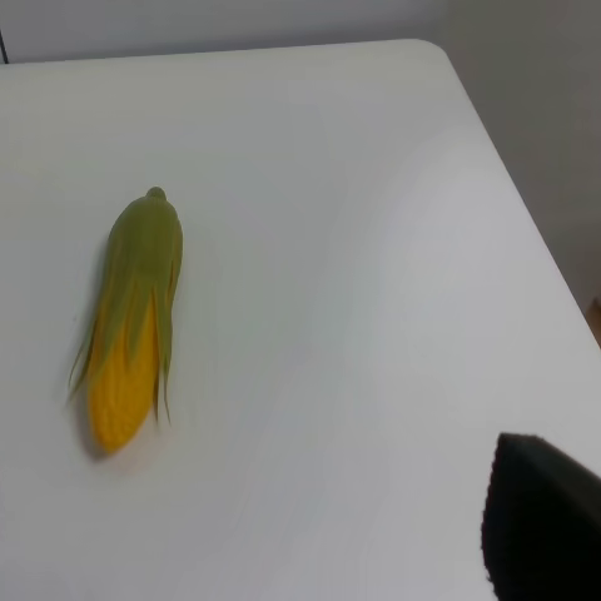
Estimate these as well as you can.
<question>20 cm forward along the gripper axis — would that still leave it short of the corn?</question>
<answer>yes</answer>
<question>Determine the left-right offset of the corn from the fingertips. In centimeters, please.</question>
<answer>5.4 to the left</answer>
